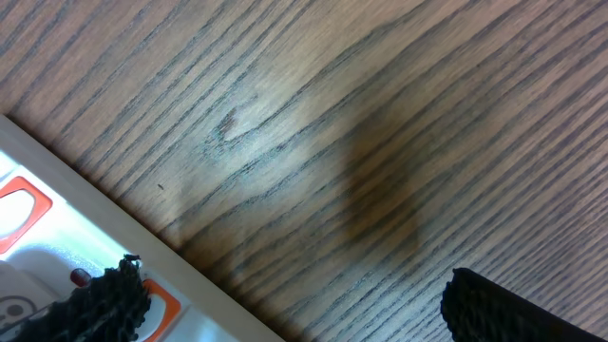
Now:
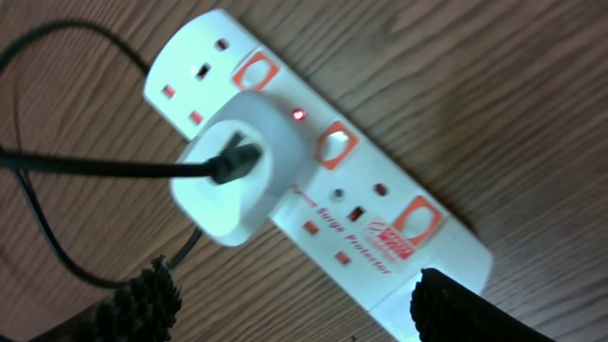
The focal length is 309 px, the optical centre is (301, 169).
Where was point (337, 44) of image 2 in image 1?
[157, 152]
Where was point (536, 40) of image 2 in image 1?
[407, 153]
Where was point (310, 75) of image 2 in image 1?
[122, 195]
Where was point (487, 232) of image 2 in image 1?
out of view
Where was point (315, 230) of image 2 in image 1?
out of view
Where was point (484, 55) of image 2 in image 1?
[349, 170]
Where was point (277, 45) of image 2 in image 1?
[70, 152]
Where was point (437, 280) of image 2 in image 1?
on the gripper
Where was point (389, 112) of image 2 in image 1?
[237, 244]
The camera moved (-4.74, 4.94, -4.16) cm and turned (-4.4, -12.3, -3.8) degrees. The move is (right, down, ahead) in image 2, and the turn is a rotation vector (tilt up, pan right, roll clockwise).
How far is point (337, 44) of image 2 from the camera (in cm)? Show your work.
Same point in image 1: (157, 152)
Lens distortion: small
Without the rotation = (157, 152) rotated by (4.4, 12.3, 3.8) degrees = (233, 123)
Parallax in x = 233 - 337 = -104 px
Pixels from centre = 233 - 301 = -68 px
Depth = (focal length * move right - pixels from centre * move ahead) / parallax = (309 * (-4.74) - (-68) * (-4.16)) / (-104) = (-1464.66 - 282.88) / (-104) = -1747.54 / (-104) = 16.8 cm
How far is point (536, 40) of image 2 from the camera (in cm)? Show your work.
Same point in image 1: (407, 153)
Lens distortion: small
Without the rotation = (407, 153) rotated by (4.4, 12.3, 3.8) degrees = (491, 136)
Parallax in y = 136 - 40 = 96 px
Pixels from centre = 136 - 169 = -33 px
Depth = (focal length * move down - pixels from centre * move ahead) / parallax = (309 * 4.94 - (-33) * (-4.16)) / 96 = (1526.46 - 137.28) / 96 = 1389.18 / 96 = 14.5 cm
